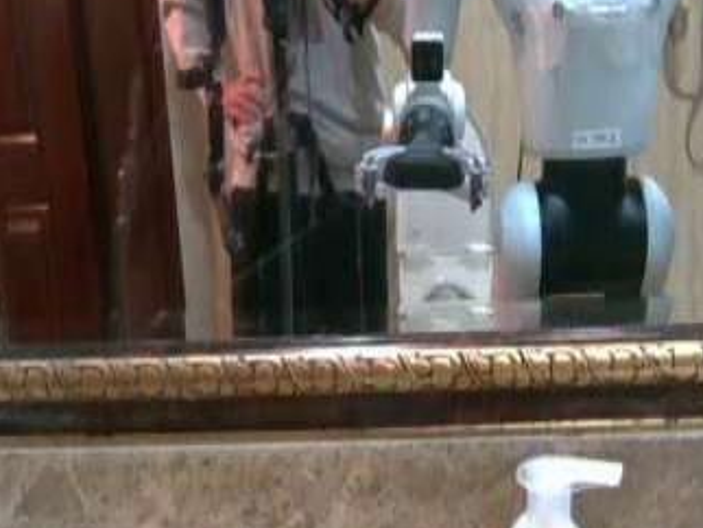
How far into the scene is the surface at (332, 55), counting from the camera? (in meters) around 1.380m
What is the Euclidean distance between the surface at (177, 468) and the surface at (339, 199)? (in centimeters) around 96.8cm
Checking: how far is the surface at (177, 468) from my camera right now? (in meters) around 0.476m
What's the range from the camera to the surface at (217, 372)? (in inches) around 18.1in
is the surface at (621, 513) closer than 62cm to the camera yes
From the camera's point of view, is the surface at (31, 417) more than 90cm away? no
